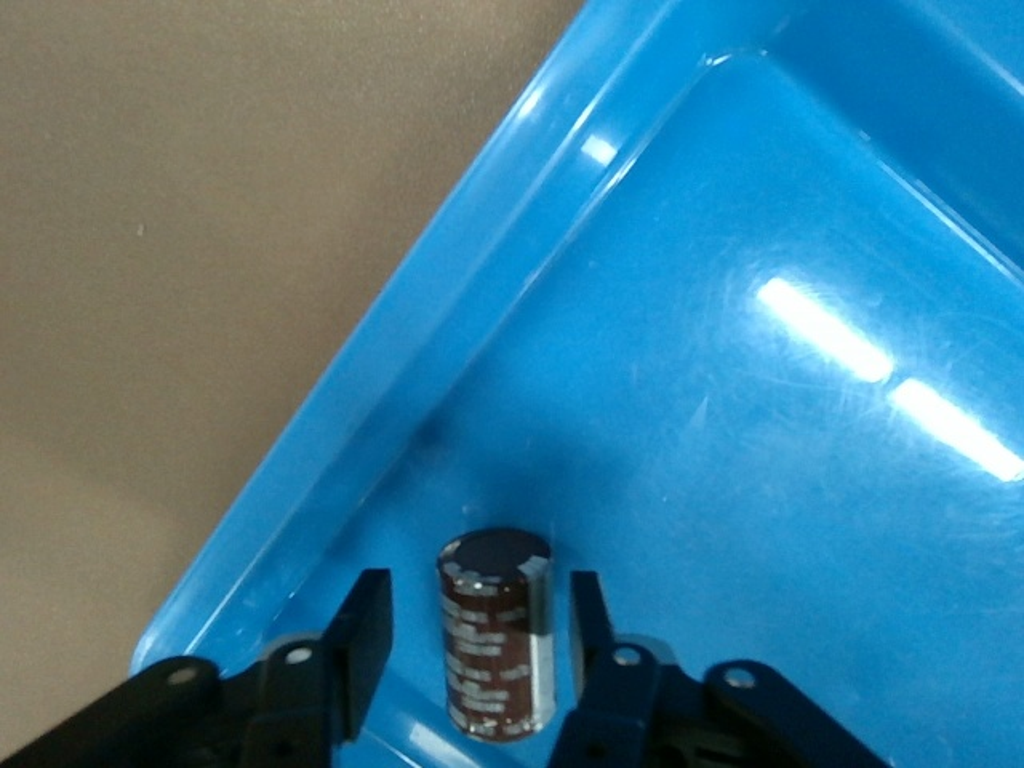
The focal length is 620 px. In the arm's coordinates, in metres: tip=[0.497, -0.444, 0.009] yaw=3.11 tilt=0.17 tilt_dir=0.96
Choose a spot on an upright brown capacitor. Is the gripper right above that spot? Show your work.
Upright brown capacitor: pixel (495, 632)
Going straight down, the gripper lands at: (478, 625)
Error right in the picture ≈ 0.008 m
Error up in the picture ≈ 0.009 m
Picture right, in the arm's axes = (cos(yaw), sin(yaw)) = (cos(3.11), sin(3.11)) = (-1.000, 0.032)
Picture up, in the arm's axes = (-sin(yaw), cos(yaw)) = (-0.032, -1.000)
Move = error right × picture right + error up × picture up = 0.008 × (-1.000, 0.032) + 0.009 × (-0.032, -1.000) = (-0.008, -0.009) m
New position = tip + move = (0.497, -0.444) + (-0.008, -0.009) = (0.489, -0.453) m
Length of the move = √((-0.008)² + (-0.009)²) = 0.012 m
Lined up (within 0.02 m)? 0.012 < 0.02, so yes
